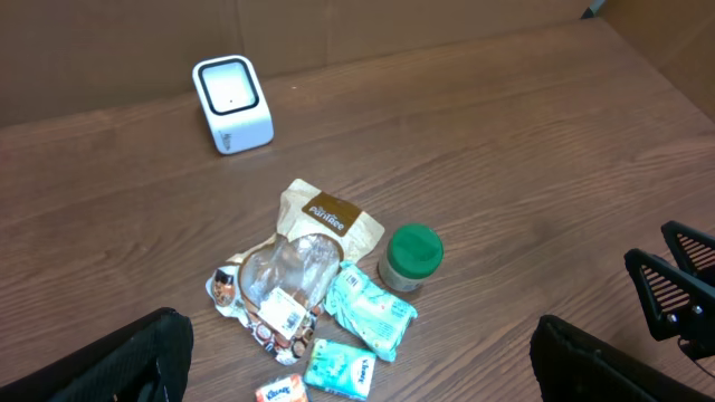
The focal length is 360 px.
After a vertical cut through the gripper's center, which piece, left or right, should I keep to get rid of the green-lidded jar?
[1] right
[2] left
2
Which of the gripper's sides, left or right, faces the green-lidded jar from the wrist camera's view?
[1] right
[2] left
1
